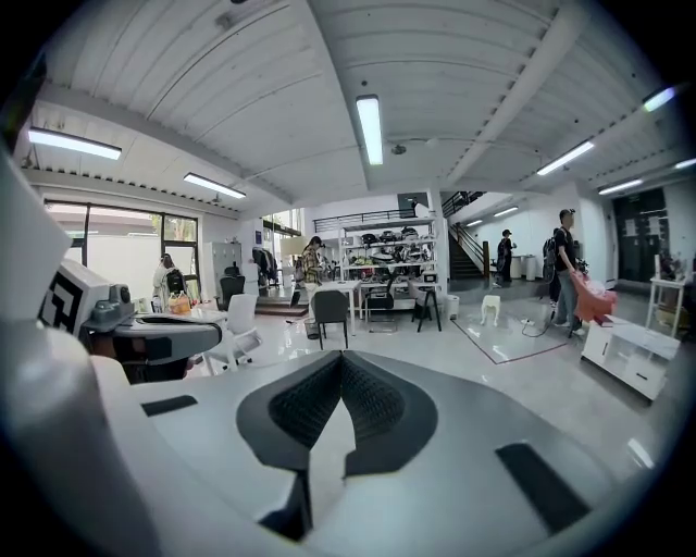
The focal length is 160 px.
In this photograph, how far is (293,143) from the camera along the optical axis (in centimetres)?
194.8

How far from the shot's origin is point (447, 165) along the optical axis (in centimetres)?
262.5

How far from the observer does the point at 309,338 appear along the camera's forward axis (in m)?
2.42

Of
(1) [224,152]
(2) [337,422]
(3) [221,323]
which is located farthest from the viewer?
(1) [224,152]

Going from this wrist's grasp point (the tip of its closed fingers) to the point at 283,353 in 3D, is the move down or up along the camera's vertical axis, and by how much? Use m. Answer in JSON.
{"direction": "down", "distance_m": 1.018}

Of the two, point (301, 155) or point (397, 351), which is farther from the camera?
point (301, 155)

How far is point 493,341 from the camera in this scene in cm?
164.4

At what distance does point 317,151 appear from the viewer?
7.307 feet

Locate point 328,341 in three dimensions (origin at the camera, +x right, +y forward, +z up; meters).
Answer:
(-0.245, 2.305, -1.002)

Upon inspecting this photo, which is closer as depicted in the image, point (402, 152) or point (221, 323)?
point (221, 323)

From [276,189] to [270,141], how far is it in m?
1.57

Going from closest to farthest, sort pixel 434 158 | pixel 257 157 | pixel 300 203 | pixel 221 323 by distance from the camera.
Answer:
pixel 221 323 → pixel 257 157 → pixel 434 158 → pixel 300 203

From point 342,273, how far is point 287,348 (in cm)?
174.7

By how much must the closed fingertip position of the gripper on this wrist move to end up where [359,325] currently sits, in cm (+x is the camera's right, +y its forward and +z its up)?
(25.3, 272.8, -88.7)

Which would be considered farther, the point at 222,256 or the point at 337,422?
the point at 222,256

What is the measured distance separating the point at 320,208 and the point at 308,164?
2.45m

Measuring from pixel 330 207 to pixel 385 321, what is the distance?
3.85 m

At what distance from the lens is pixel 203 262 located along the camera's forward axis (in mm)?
3261

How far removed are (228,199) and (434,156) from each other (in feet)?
15.19

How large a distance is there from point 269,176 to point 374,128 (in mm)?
2302

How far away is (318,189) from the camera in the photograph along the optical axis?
3.65 m

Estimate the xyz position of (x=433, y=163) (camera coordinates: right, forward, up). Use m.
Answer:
(1.698, 2.608, 2.117)

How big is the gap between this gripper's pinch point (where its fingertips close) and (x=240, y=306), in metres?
1.91

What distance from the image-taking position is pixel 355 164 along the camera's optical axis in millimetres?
2711

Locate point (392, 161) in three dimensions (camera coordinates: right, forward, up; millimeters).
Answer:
(855, 2623, 2053)

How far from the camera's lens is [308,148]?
6.974 feet

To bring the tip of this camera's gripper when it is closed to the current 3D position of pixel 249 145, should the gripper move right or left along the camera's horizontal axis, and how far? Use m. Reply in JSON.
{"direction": "left", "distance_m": 1.357}
